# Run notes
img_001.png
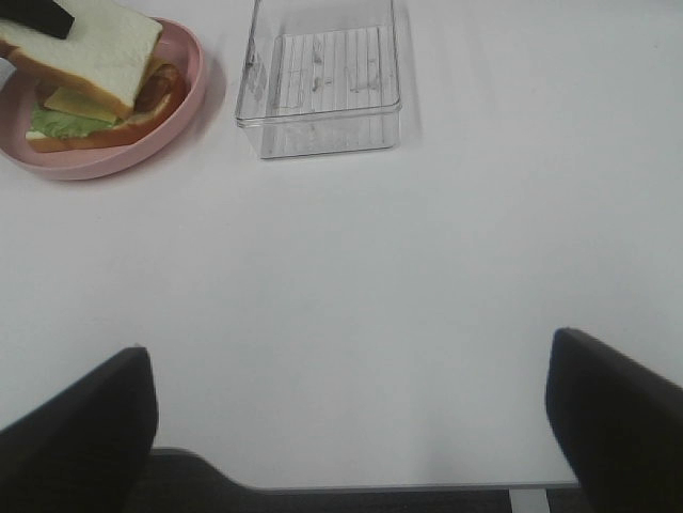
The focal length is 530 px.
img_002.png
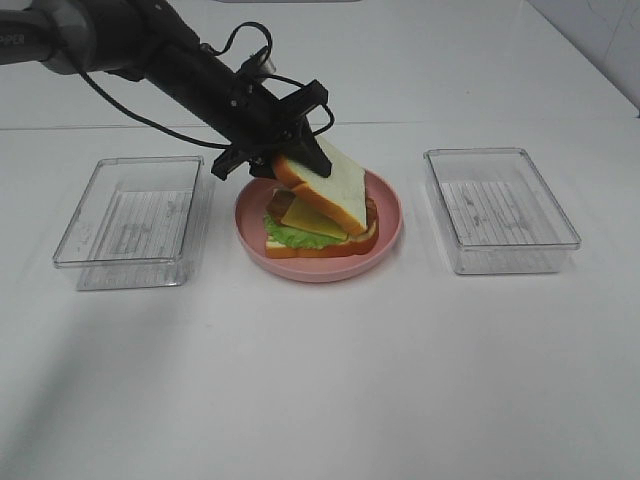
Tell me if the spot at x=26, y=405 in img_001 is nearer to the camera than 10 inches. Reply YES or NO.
NO.

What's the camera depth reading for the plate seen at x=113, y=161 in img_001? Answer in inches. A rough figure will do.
About 17 inches.

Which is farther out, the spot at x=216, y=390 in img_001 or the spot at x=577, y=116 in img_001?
The spot at x=577, y=116 in img_001.

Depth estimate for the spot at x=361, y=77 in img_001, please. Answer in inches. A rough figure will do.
About 20 inches.

